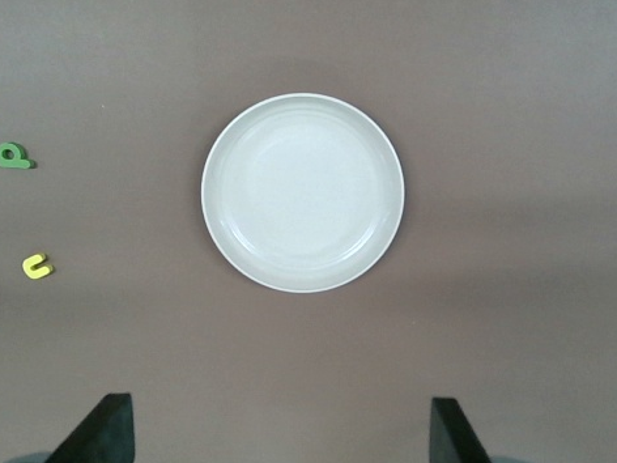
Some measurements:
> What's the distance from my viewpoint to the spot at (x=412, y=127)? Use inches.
19.8 in.
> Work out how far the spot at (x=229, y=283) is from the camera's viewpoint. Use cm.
54.3 cm.
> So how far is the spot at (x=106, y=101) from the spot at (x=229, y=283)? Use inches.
8.7 in.
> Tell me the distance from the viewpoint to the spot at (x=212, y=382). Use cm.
57.2 cm.
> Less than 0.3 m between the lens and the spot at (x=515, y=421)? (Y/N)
N.
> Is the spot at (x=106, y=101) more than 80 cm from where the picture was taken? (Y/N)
N.
